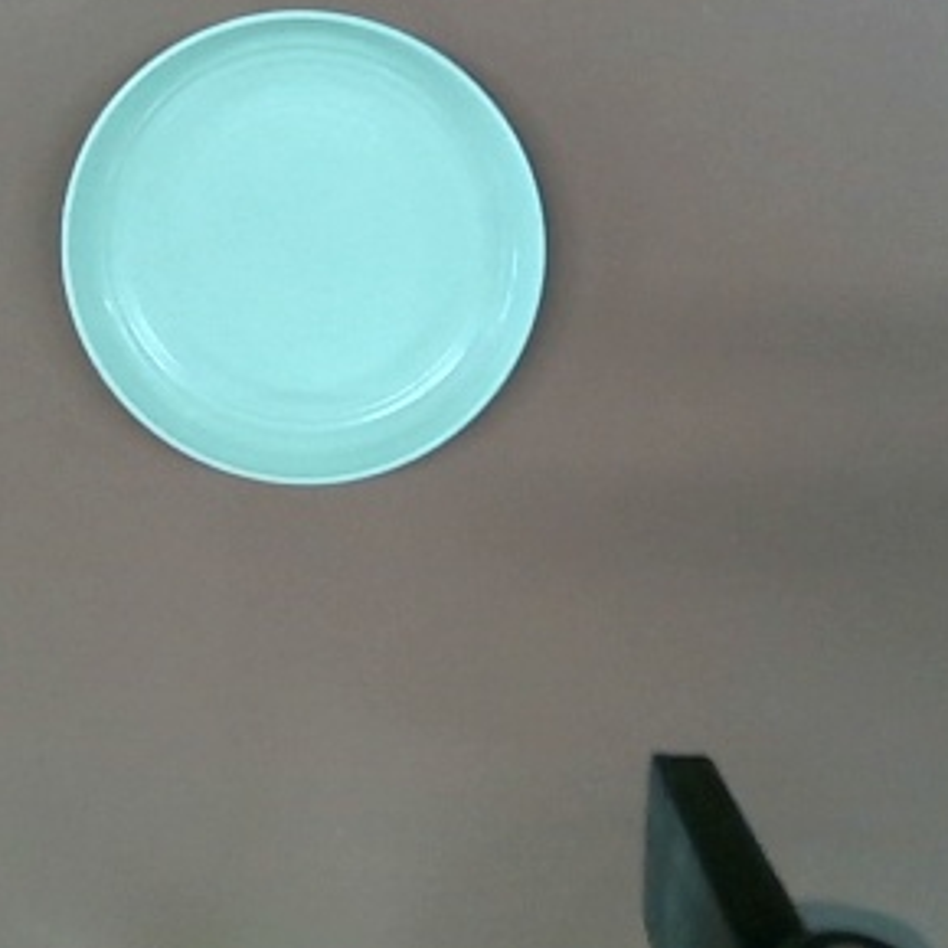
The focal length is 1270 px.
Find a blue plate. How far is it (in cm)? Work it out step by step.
Pixel: (302, 204)
Opposite edges: (63, 246), (544, 246)
Size in pixels = 544 - 63 = 481 px
Actual size ≈ 19.8 cm
Depth = focal length * actual size / size in pixels = 1270 * 19.8 / 481 = 52.3 cm
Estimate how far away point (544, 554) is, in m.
0.58
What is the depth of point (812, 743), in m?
0.60
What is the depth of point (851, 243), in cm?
54.1
